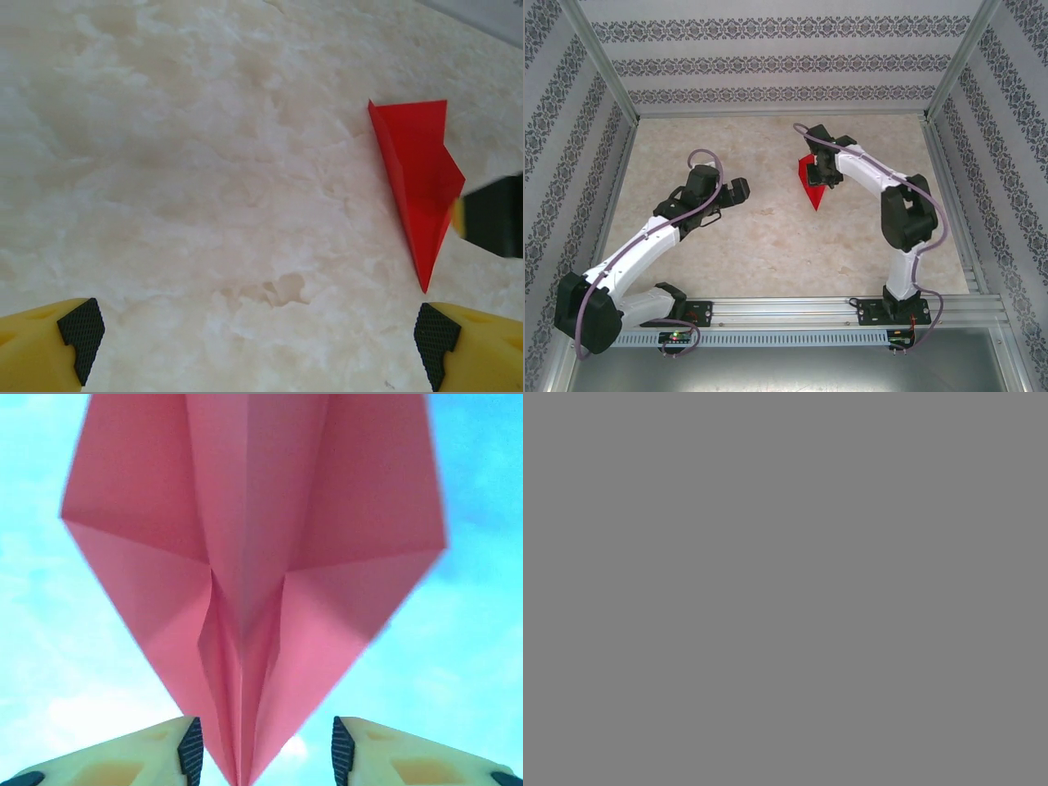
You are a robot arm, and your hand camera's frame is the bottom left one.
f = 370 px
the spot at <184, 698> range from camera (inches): 5
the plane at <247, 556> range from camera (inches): 4
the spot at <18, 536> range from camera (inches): 5
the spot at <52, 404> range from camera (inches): 5
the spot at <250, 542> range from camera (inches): 4
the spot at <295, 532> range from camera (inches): 5
